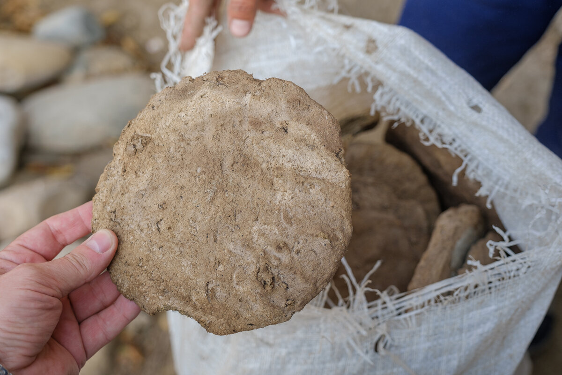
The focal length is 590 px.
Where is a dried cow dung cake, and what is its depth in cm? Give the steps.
Pixel: (227, 200)
Opposite edges: (152, 313), (294, 86)
Apparent size = √((294 - 152)² + (313 - 86)²) = 268 px
Real size ≈ 18.1 cm
Distance = focal length · real size / apparent size = 590 · 18.1 / 268 = 39.8 cm
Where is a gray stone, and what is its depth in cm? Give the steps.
Pixel: (84, 112)
Opposite edges: (28, 132), (154, 89)
Apparent size = √((154 - 28)² + (132 - 89)²) = 133 px
Real size ≈ 19.4 cm
Distance = focal length · real size / apparent size = 590 · 19.4 / 133 = 86.1 cm
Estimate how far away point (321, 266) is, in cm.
39.0
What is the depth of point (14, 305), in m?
0.387
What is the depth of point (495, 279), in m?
0.472
